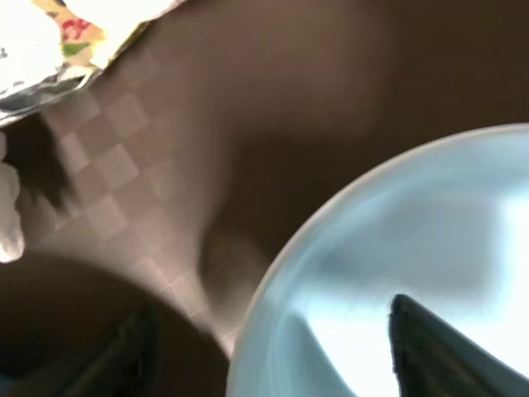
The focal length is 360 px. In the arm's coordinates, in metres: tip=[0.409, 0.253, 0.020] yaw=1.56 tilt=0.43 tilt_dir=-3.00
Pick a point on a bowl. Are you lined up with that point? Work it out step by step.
Bowl: pixel (475, 226)
Spot straight below the gripper: (271, 298)
Error right in the picture: about 0.065 m
Error up in the picture: about 0.026 m
Picture right, in the arm's axes = (cos(yaw), sin(yaw)) = (cos(1.56), sin(1.56)) = (0.011, 1.000)
Picture up, in the arm's axes = (-sin(yaw), cos(yaw)) = (-1.000, 0.011)
Move = error right * picture right + error up * picture up = 0.065 * (0.011, 1.000) + 0.026 * (-1.000, 0.011) = (-0.025, 0.065) m
New position = tip + move = (0.409, 0.253) + (-0.025, 0.065) = (0.384, 0.318) m
Distance to move = sqrt((-0.025)^2 + 0.065^2) = 0.070 m
Lined up (within 0.02 m)? 0.070 >= 0.02, so no
